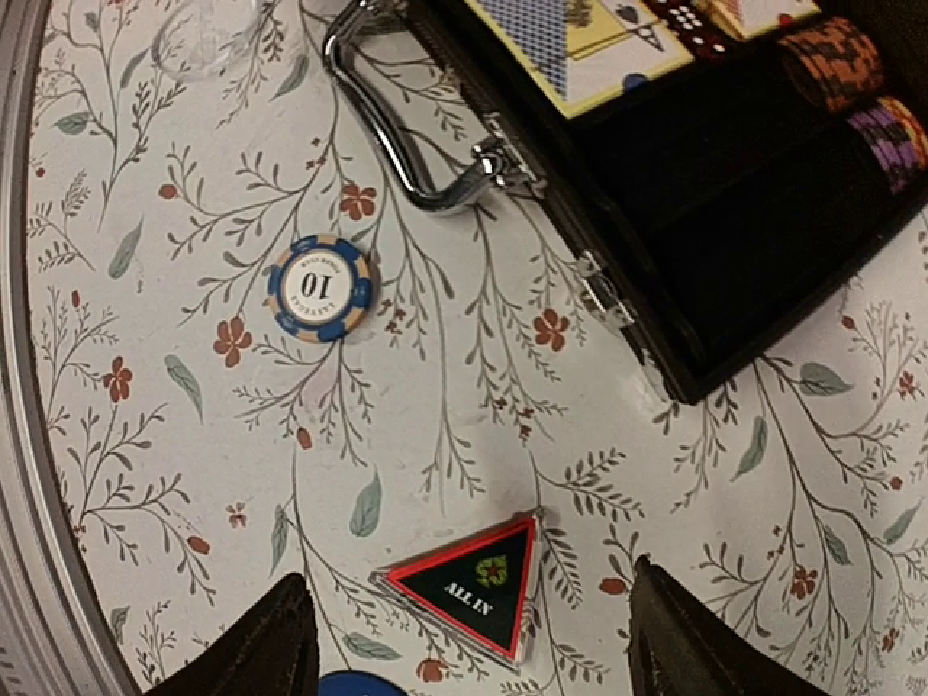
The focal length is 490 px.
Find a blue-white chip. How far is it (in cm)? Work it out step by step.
Location: (321, 289)
Opposite edges: (284, 329), (358, 249)
Size in pixels = sqrt((358 - 284)^2 + (329 - 249)^2) = 109 px
True size: about 4.0 cm
Depth = focal length * true size / size in pixels = 490 * 4.0 / 109 = 18.0 cm
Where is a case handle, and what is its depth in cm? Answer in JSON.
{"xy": [498, 167], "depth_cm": 15.6}
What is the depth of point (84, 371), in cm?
18.1
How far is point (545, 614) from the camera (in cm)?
16.9
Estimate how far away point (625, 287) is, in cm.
14.6
